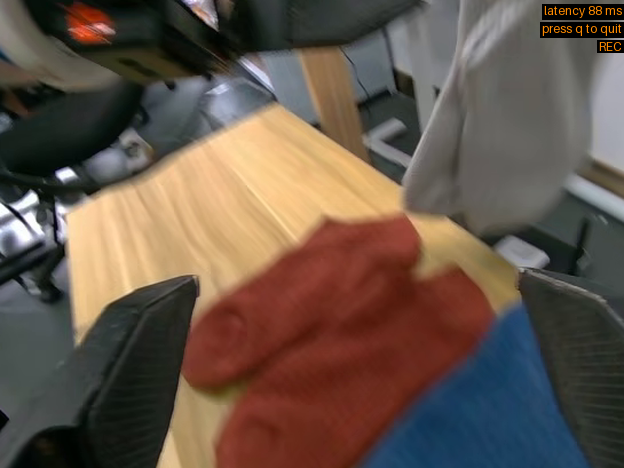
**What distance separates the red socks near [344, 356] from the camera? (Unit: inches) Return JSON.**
{"result_in": 11.6}

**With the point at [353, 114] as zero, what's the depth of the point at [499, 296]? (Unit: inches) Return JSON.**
{"result_in": -10.6}

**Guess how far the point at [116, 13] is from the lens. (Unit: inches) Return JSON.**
{"result_in": 5.9}

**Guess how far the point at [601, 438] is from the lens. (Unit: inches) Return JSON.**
{"result_in": 2.9}

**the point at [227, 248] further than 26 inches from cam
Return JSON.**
{"result": false}

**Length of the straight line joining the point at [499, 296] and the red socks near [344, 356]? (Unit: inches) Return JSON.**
{"result_in": 4.4}

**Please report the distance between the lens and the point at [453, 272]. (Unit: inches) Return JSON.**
{"result_in": 12.5}

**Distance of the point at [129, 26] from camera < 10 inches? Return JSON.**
{"result": true}

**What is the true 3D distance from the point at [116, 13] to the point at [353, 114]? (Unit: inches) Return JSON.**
{"result_in": 17.4}

